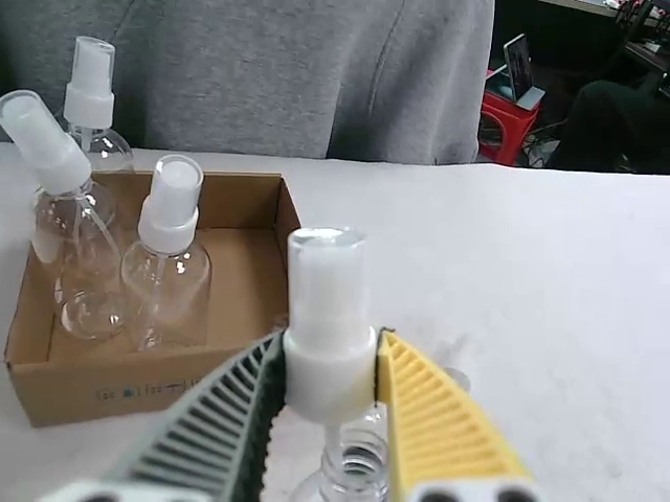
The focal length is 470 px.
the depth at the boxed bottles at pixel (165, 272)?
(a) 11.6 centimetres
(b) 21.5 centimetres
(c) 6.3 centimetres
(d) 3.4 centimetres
b
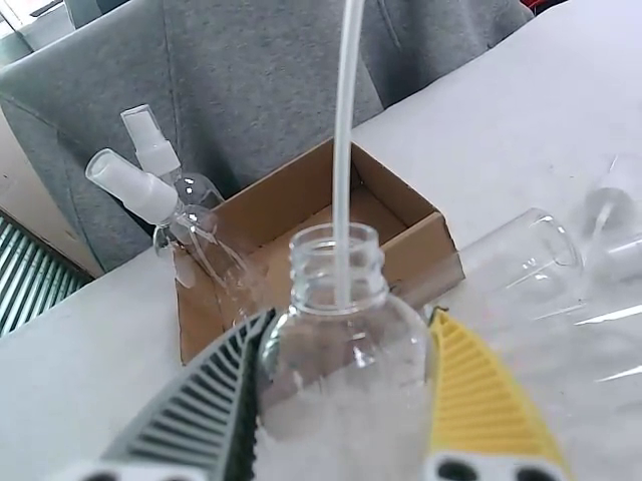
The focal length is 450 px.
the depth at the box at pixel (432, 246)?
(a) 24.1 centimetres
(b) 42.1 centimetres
a
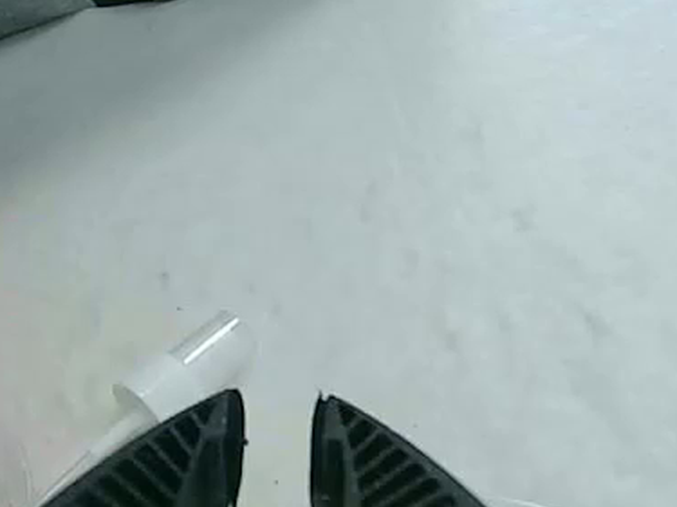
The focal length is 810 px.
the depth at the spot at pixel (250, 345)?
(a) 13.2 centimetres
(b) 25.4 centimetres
b
